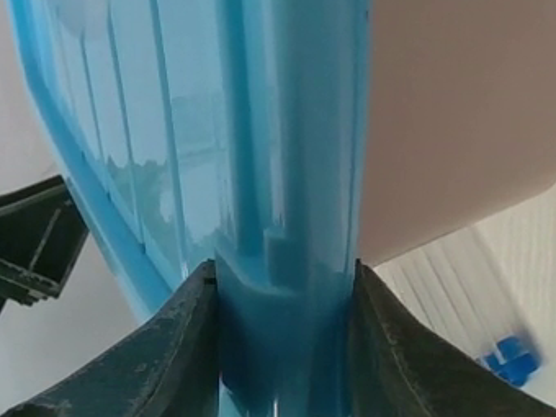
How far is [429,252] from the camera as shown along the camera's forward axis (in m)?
0.35

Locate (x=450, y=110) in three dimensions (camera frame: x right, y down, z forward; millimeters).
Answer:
(41, -23, 164)

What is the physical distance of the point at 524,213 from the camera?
0.28m

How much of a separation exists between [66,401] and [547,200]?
22.3 centimetres

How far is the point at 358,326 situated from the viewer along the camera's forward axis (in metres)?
0.12

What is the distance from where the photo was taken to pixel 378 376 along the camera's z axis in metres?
0.09

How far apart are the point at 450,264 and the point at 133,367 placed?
0.26 m

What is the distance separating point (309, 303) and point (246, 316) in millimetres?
13

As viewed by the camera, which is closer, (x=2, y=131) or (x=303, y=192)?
(x=303, y=192)

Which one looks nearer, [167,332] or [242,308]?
[167,332]

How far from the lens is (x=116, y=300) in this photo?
98.5 cm

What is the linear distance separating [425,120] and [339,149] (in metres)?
0.06

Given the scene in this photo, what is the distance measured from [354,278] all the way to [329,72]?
0.124ft

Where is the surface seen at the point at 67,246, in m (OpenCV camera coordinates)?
(-0.137, 0.024, 0.464)

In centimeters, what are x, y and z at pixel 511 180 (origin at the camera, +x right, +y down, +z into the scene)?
(6.2, -0.8, 18.7)

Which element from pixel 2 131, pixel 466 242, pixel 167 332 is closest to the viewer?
pixel 167 332

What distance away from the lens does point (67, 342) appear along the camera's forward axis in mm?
973

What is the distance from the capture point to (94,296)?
0.97 metres

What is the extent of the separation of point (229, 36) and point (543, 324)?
222mm

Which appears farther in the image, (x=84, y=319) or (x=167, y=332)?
(x=84, y=319)

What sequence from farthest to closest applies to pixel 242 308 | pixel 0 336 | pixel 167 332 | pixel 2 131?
1. pixel 0 336
2. pixel 2 131
3. pixel 242 308
4. pixel 167 332

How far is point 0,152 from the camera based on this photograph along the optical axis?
0.85 meters

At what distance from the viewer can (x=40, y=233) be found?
0.46 meters
